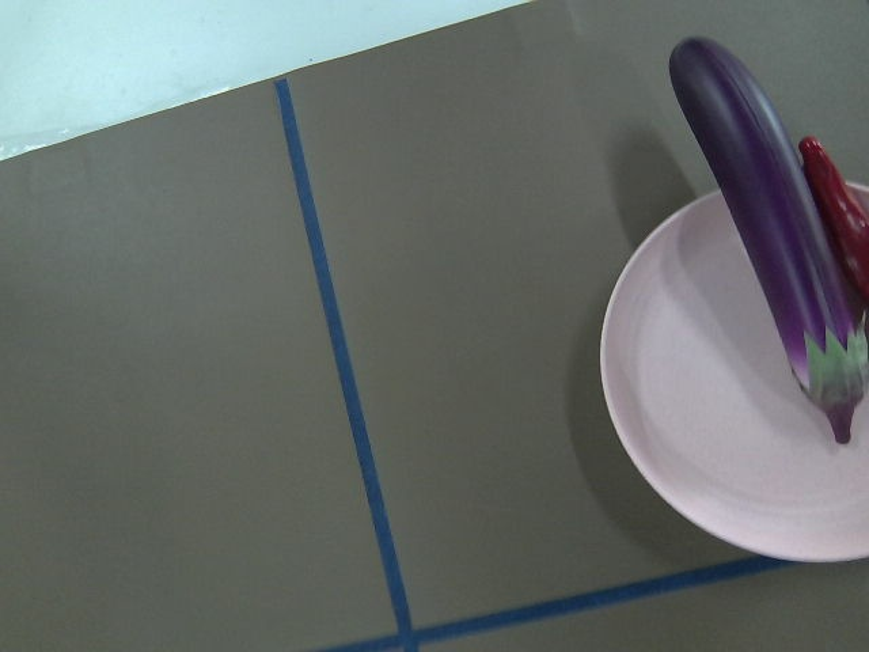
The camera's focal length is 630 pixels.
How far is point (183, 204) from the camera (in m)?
0.454
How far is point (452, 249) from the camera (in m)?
0.425
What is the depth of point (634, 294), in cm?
38.2
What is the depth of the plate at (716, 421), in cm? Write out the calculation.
Real size: about 20.3 cm
Edge pixels: (629, 261), (842, 559)
Apparent size = sqrt((842 - 629)^2 + (559 - 261)^2) = 366 px
Distance from the camera = focal length * real size / apparent size = 630 * 20.3 / 366 = 34.9 cm
